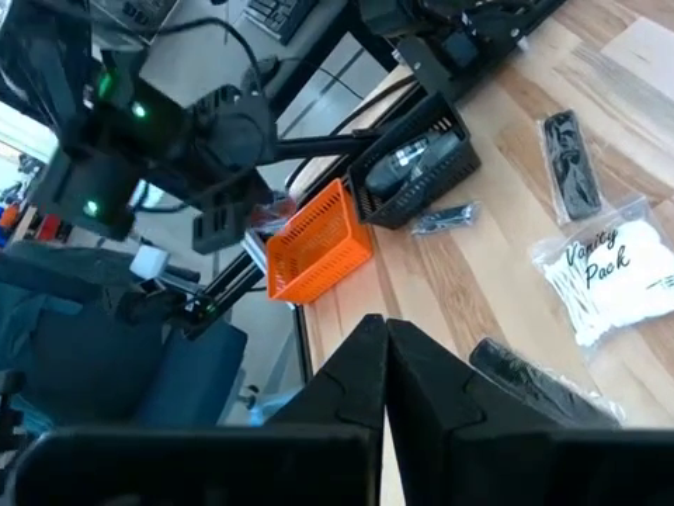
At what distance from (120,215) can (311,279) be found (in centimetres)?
25.7

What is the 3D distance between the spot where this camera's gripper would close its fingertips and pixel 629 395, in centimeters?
28.6

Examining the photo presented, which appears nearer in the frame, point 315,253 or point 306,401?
point 306,401

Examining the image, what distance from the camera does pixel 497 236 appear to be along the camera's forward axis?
445 mm

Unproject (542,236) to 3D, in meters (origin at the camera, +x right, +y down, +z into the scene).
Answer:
(0.186, -0.015, 0.410)

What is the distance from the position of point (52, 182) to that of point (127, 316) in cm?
43.5

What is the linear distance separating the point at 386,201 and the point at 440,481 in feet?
1.691

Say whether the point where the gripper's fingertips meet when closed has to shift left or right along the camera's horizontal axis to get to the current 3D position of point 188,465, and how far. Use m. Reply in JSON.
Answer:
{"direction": "left", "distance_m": 0.023}

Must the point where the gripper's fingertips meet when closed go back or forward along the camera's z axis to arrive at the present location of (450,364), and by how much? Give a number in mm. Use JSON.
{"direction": "back", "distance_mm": 33}

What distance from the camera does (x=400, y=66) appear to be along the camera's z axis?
0.703 m

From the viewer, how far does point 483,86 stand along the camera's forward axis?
557 millimetres

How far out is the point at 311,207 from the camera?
0.624 metres

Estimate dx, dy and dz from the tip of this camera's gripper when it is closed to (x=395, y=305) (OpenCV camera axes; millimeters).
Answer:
(53, 40, 397)

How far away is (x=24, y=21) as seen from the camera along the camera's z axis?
1.008 ft

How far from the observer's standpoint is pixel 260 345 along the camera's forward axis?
6.687 feet

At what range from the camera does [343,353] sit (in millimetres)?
81

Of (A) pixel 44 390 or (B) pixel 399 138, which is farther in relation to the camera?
(A) pixel 44 390

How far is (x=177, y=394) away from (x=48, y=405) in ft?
1.238

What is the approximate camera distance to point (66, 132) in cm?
33.8

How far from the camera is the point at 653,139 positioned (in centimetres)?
37.2

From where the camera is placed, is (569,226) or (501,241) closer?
(569,226)

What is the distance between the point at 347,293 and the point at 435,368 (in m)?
0.501

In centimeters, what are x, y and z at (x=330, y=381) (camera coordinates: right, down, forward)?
(-0.1, 2.0, 6.9)

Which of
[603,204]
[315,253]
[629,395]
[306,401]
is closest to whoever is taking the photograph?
[306,401]

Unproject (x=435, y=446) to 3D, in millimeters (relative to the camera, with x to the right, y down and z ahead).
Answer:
(14, 27, 64)

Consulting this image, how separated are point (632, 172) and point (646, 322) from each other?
0.132 m

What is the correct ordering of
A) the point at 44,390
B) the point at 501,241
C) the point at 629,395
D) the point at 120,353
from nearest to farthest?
1. the point at 629,395
2. the point at 501,241
3. the point at 44,390
4. the point at 120,353
